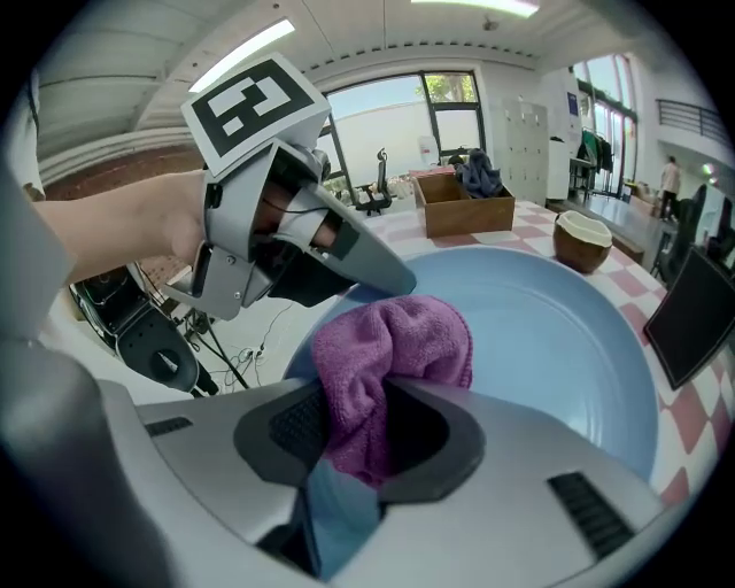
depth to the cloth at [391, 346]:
3.8 in
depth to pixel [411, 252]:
12.2 in
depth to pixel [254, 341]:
54.2 in
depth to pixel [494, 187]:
10.4 in
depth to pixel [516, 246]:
9.7 in
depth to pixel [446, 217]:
12.2 in
